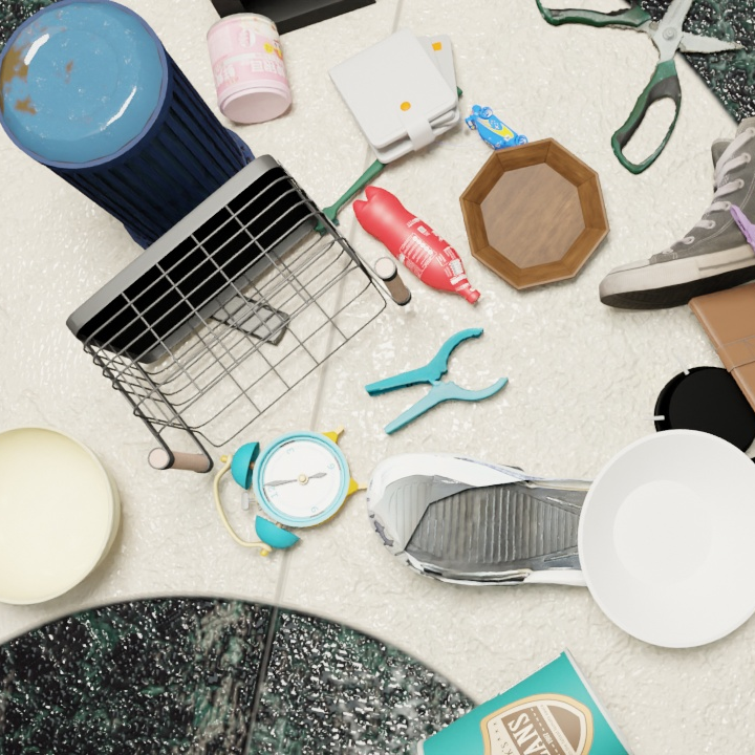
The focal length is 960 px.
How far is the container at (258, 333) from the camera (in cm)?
79.0
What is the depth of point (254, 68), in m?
0.854
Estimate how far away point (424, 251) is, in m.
0.844
